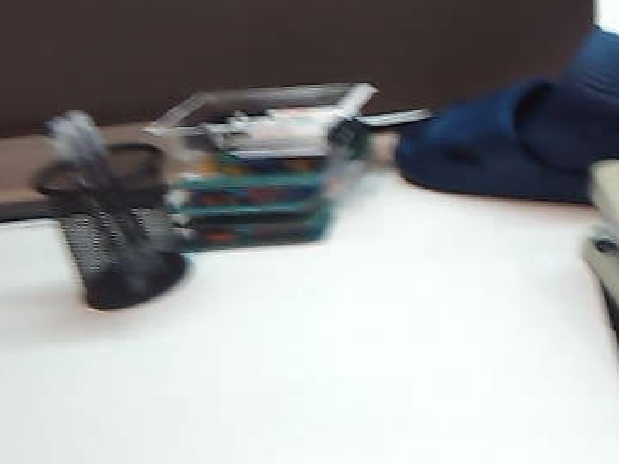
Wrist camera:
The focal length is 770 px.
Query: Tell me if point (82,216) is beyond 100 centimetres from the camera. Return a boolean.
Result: False
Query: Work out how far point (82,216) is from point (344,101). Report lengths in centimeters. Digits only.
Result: 24.9
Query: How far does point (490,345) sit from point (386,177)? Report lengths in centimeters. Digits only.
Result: 28.8
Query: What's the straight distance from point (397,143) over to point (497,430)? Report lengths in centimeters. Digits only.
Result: 38.0
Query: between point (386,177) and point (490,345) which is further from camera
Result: point (386,177)
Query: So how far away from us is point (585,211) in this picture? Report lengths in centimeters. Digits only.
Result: 58.0
